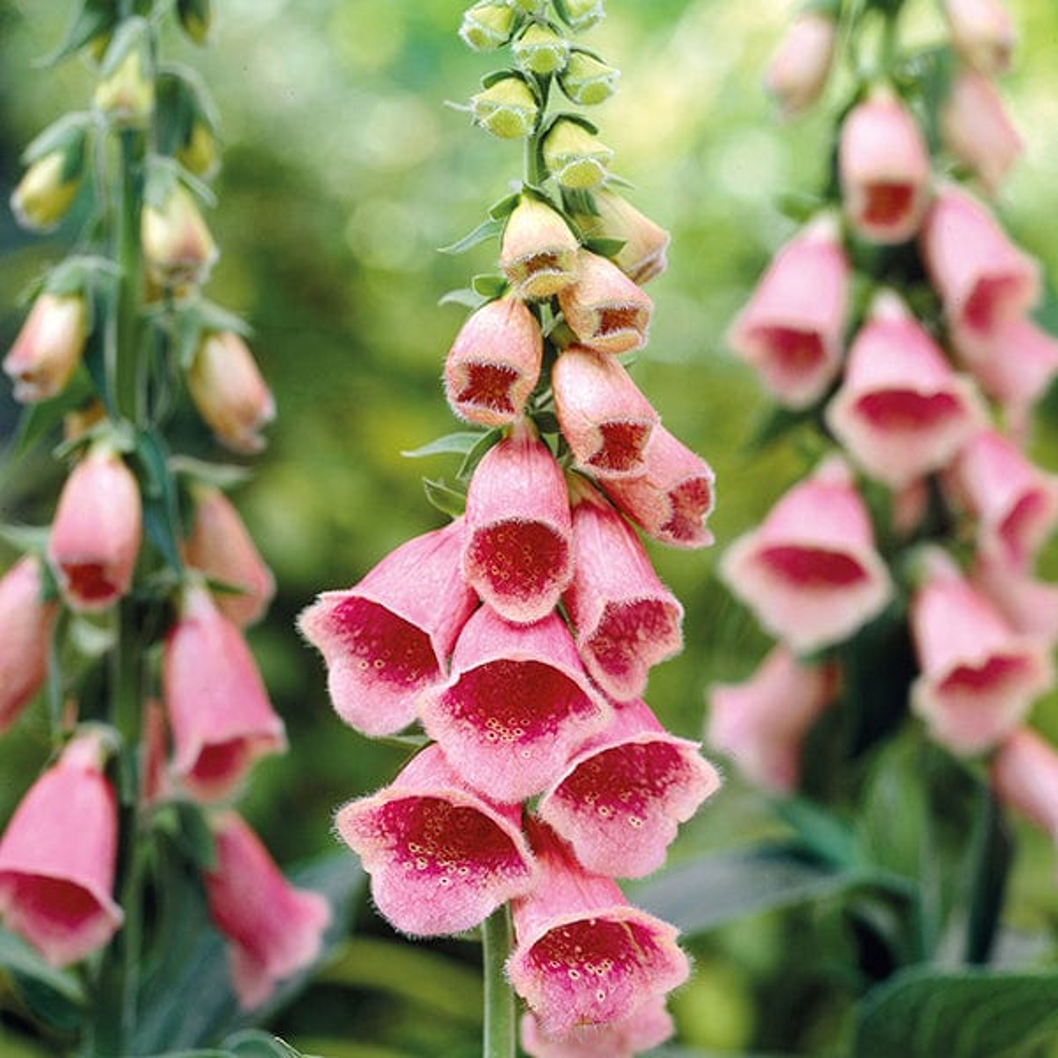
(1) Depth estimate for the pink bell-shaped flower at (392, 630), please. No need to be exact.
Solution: The pink bell-shaped flower at (392, 630) sits about 50 cm away.
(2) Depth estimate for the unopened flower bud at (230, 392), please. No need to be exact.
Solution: The unopened flower bud at (230, 392) sits about 64 cm away.
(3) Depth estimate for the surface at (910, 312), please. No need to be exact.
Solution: The surface at (910, 312) sits about 78 cm away.
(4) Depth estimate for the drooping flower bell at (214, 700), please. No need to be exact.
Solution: The drooping flower bell at (214, 700) sits about 63 cm away.
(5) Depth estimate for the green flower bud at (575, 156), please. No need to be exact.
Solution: The green flower bud at (575, 156) sits about 48 cm away.
